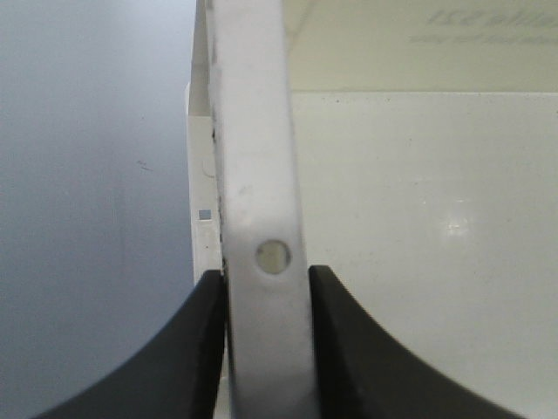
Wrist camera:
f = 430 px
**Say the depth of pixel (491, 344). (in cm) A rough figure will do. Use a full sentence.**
The camera is separated from pixel (491, 344) by 31 cm.

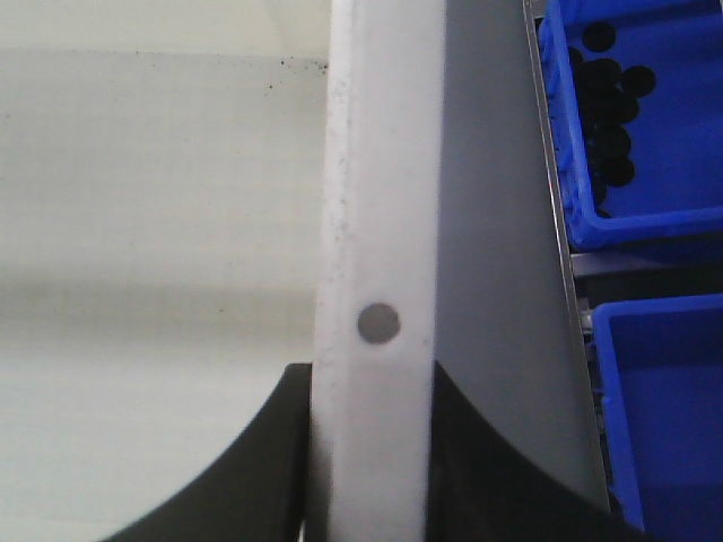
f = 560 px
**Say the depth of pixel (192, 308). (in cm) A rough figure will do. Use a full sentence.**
The camera is separated from pixel (192, 308) by 31 cm.

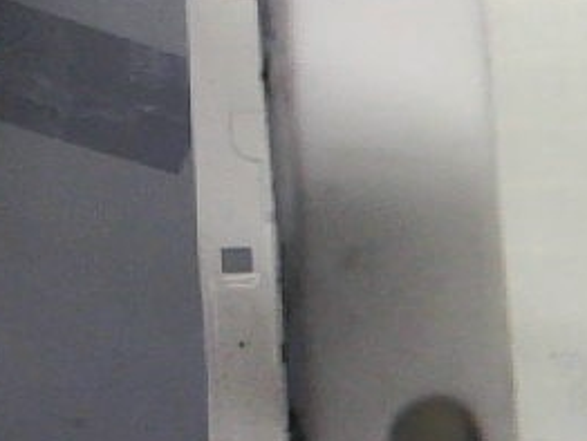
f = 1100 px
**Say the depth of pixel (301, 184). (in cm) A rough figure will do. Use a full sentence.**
The camera is separated from pixel (301, 184) by 9 cm.

